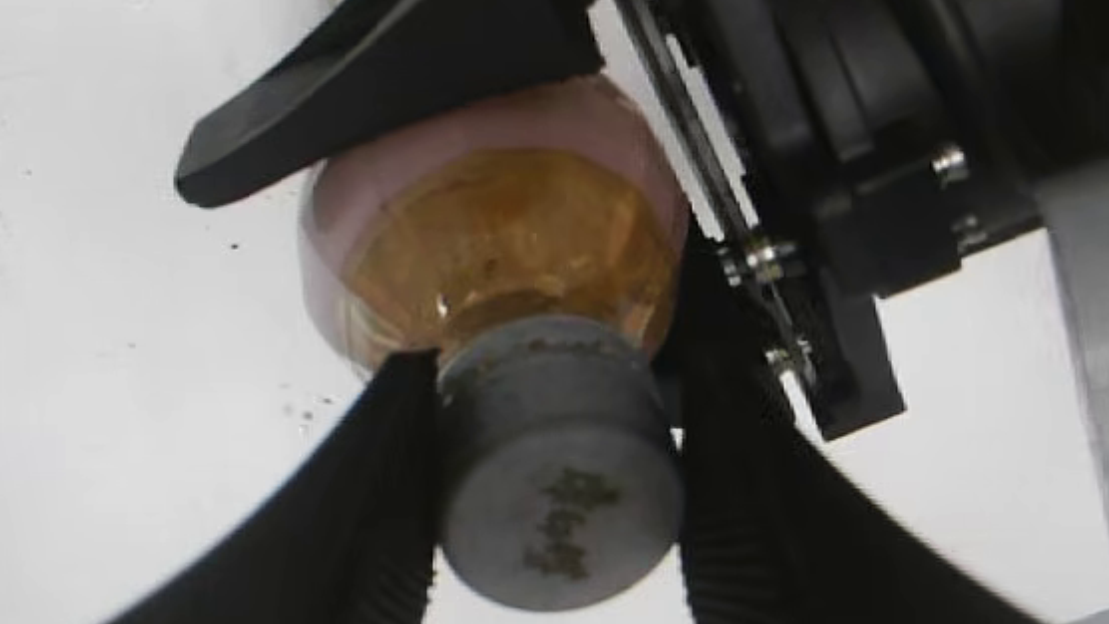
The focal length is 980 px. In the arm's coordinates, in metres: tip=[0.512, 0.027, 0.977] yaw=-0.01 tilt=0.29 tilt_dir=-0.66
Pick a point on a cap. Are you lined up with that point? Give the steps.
Cap: at (559, 495)
Where the gripper would land: (563, 432)
Offset right in the picture ≈ -0.005 m
Offset up in the picture ≈ 0.008 m (measured parallel to the ground, though from here the point appears below the landing spot)
Picture right, in the arm's axes = (cos(yaw), sin(yaw)) = (cos(-0.01), sin(-0.01)) = (1.000, -0.010)
Picture up, in the arm's axes = (-sin(yaw), cos(yaw)) = (0.010, 1.000)
Move = offset right × picture right + offset up × picture up = -0.005 × (1.000, -0.010) + 0.008 × (0.010, 1.000) = (-0.005, 0.008) m
Goal = tip + move = (0.512, 0.027) + (-0.005, 0.008) = (0.507, 0.035) m
Length of the move = √((-0.005)² + 0.008²) = 0.009 m
Lined up (within 0.02 m)? 0.009 < 0.02, so yes
